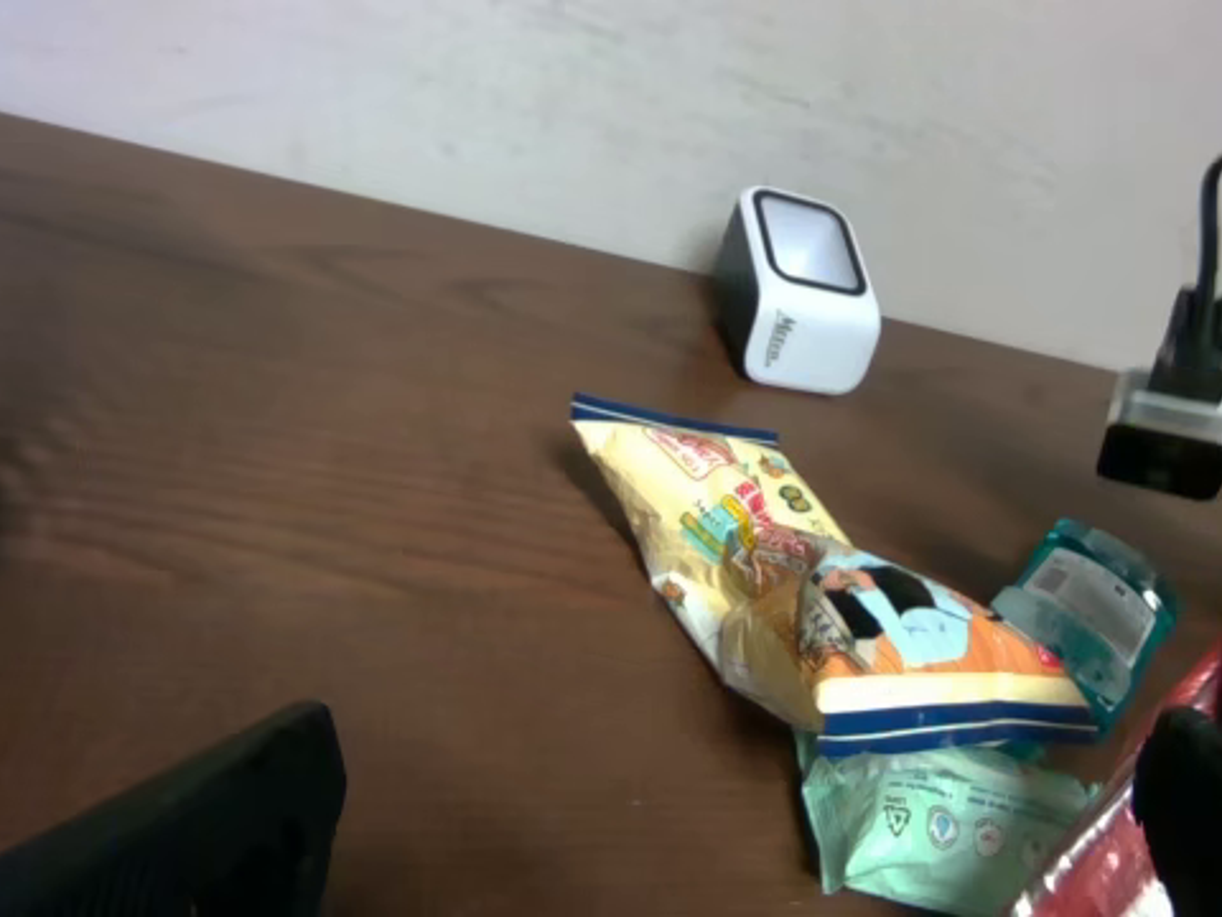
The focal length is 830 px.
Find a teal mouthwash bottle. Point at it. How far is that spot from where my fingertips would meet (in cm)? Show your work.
Where the fingertips would meet: pixel (726, 752), depth ≈ 9.5 cm
Teal mouthwash bottle: pixel (1093, 602), depth ≈ 38.1 cm
Forward = object depth - fingertip depth = 38.1 - 9.5 = 28.6 cm
Right of the fingertips ≈ 16.7 cm
Down from the fingertips ≈ 3.2 cm
Straight-line distance = √(forward² + right² + down²) = √(28.6² + 16.7² + 3.2²) = 33.3 cm
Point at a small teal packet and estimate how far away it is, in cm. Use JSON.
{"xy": [940, 824], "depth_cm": 26.0}
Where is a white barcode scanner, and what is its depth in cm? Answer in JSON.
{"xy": [798, 314], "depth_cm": 49.0}
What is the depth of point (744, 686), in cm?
30.0
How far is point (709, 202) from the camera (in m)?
0.595
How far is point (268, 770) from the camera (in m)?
0.082
